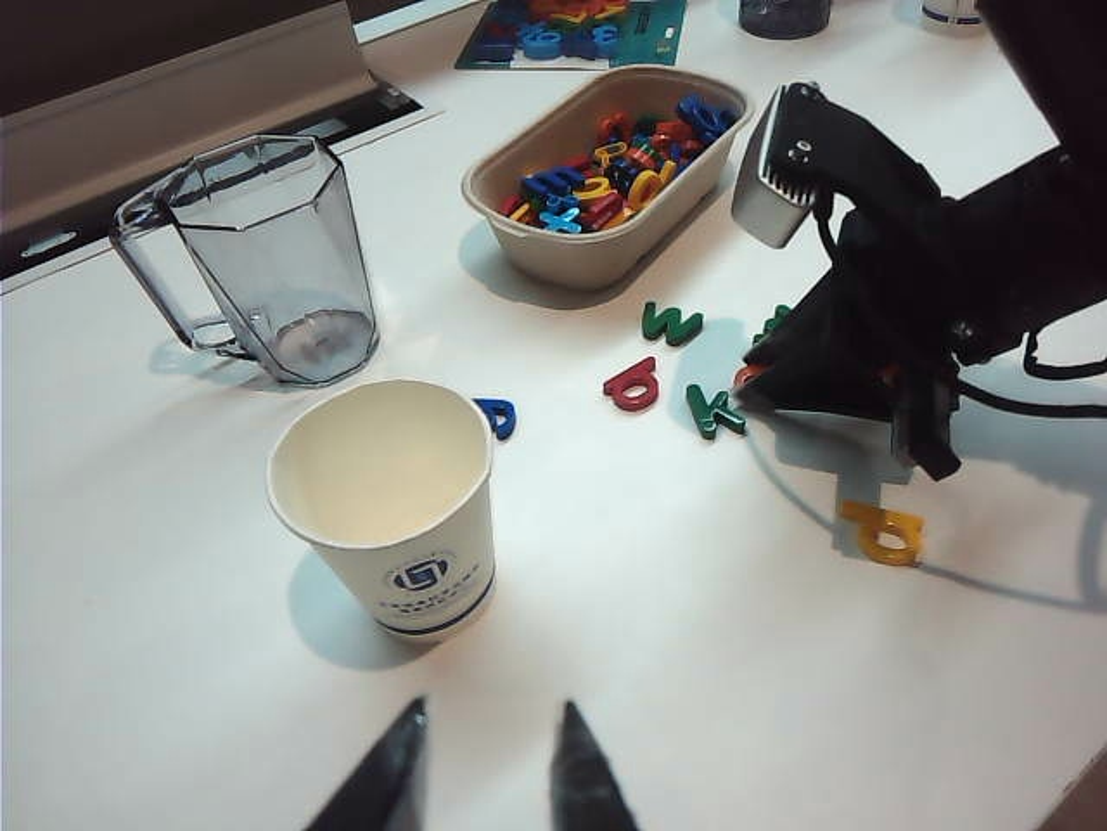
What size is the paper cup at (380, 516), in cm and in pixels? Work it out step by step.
True size ≈ 9.3 cm
Endpoints: (377, 383), (384, 629)
Size in pixels = √((384 - 377)² + (629 - 383)²) = 246 px
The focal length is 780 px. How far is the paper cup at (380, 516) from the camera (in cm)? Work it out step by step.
Depth = focal length × true size / size in pixels = 780 × 9.3 / 246 = 29.5 cm
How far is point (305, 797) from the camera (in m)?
0.273
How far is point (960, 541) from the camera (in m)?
0.319
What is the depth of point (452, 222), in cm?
49.8
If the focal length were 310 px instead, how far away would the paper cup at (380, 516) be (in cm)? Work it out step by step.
Depth = focal length × true size / size in pixels = 310 × 9.3 / 246 = 11.7 cm
